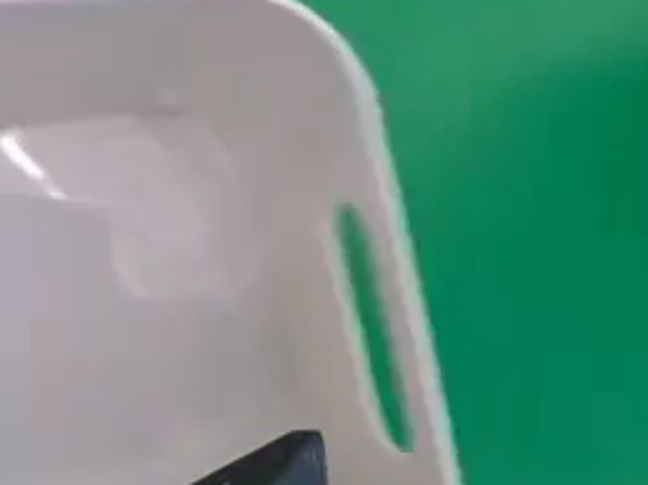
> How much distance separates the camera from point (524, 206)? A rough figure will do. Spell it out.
Two hundred seventy-one millimetres.
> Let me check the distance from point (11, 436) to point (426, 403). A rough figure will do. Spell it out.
One hundred eight millimetres.
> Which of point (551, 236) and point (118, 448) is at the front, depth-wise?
Point (118, 448).
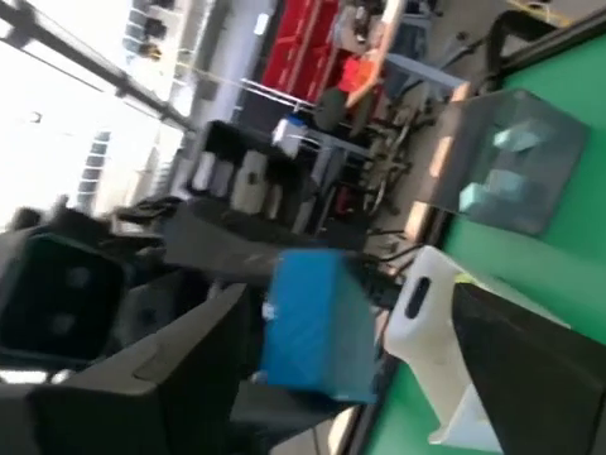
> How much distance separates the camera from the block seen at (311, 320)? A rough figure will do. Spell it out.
Ninety-five millimetres.
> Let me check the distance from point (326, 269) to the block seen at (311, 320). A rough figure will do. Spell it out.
Thirteen millimetres.
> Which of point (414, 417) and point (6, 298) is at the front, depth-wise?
Point (6, 298).
